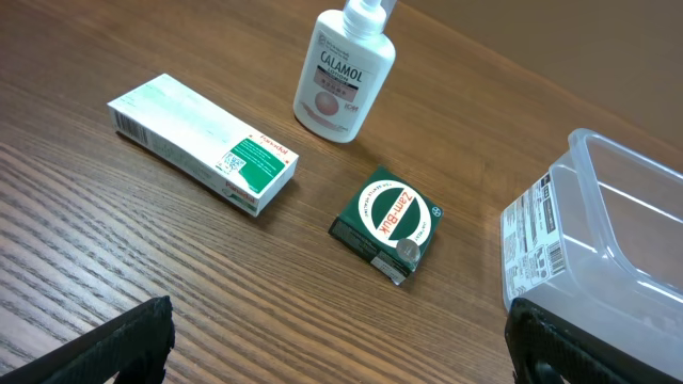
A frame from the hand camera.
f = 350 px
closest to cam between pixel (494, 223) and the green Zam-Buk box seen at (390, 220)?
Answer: The green Zam-Buk box seen at (390, 220).
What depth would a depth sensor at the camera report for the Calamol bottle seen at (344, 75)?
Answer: 254mm.
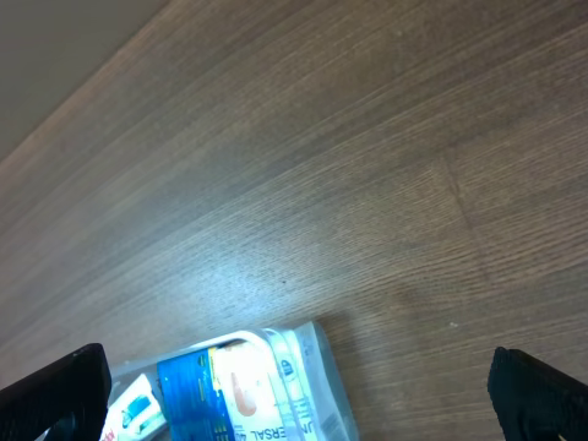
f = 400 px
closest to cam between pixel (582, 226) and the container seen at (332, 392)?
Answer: Pixel (582, 226).
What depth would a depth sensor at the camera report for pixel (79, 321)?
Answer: 482mm.
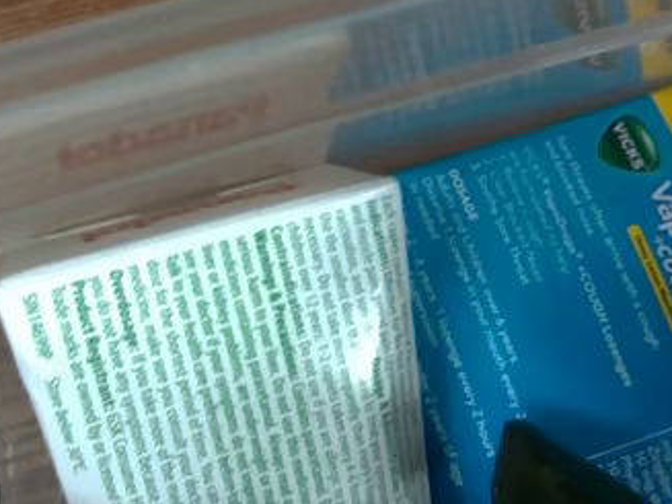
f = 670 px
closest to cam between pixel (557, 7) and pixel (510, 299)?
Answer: Pixel (510, 299).
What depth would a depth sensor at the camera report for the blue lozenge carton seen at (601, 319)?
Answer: 117mm.
